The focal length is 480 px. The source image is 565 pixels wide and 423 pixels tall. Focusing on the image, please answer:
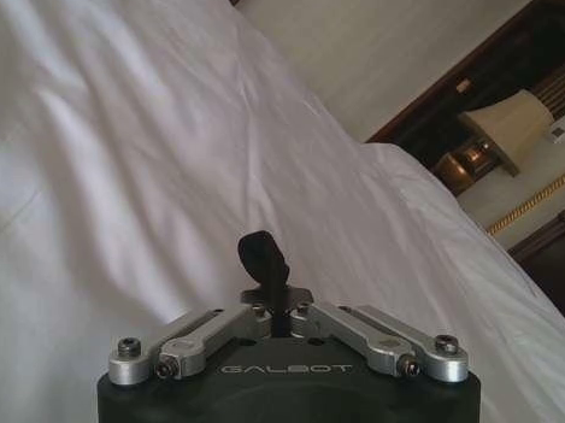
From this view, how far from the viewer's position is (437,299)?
2.426ft

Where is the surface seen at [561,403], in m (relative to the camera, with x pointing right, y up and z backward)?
(0.506, -0.347, -0.914)

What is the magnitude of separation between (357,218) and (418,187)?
3.184 ft

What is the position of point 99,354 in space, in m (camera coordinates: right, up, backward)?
(-0.064, -0.050, -0.164)

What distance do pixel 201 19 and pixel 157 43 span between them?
1.024 feet

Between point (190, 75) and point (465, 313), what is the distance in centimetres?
62.8

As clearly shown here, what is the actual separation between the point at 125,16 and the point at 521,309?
3.380ft

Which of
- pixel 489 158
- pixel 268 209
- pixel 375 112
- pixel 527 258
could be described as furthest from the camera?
pixel 375 112

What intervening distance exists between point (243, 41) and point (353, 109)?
9.703ft

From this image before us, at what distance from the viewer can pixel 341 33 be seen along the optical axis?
3.417 metres

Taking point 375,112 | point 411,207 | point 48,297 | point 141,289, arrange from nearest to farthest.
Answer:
point 48,297, point 141,289, point 411,207, point 375,112

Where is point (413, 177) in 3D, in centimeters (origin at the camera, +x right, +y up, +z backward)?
(43.3, 11.3, -160.9)

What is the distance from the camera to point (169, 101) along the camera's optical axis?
0.376 meters

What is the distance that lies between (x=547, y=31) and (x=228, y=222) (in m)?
3.887

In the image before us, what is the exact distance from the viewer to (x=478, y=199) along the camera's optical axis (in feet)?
8.950

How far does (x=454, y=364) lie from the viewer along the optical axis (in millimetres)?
132

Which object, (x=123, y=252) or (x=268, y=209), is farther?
(x=268, y=209)

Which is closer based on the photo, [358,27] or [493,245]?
[493,245]

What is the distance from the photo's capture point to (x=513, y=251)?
230.2cm

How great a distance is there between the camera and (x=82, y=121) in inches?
9.78

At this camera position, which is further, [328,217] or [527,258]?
[527,258]

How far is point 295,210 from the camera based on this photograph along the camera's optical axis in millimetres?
438

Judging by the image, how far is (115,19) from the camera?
39.5 centimetres
